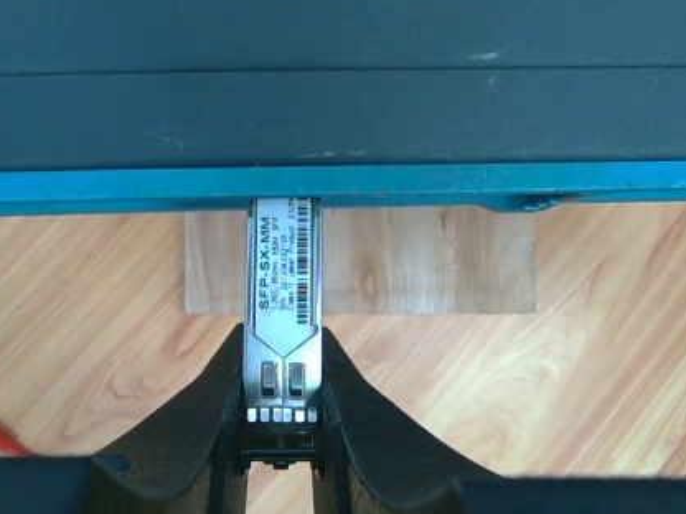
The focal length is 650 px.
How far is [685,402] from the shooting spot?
0.446 meters

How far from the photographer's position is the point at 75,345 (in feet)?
1.270

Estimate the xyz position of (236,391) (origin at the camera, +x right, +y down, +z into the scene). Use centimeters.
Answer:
(-1.8, 2.2, 10.5)

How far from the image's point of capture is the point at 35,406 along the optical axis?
1.252 ft

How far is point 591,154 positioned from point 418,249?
11.87 inches

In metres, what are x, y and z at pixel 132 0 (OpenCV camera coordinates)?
(-0.034, -0.041, 0.100)

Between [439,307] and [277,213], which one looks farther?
[439,307]

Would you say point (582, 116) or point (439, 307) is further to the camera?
point (439, 307)

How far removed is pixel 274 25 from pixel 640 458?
430 millimetres

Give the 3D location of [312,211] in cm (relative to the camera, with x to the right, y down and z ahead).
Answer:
(-0.6, -0.8, 11.8)

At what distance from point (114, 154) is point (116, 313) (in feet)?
1.035

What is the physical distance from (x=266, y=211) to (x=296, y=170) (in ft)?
0.049

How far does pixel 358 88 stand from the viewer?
104mm

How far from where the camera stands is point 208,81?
101 millimetres

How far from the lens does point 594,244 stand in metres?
0.442

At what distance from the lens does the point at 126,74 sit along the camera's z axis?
9.9cm

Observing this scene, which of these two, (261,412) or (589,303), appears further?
(589,303)

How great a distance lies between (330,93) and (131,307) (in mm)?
323

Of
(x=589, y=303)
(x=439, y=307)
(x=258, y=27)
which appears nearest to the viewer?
(x=258, y=27)

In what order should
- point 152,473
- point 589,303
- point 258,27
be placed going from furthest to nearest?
point 589,303 → point 258,27 → point 152,473

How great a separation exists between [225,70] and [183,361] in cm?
32.0

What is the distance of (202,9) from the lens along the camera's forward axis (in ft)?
0.332

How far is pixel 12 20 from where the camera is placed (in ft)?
0.318
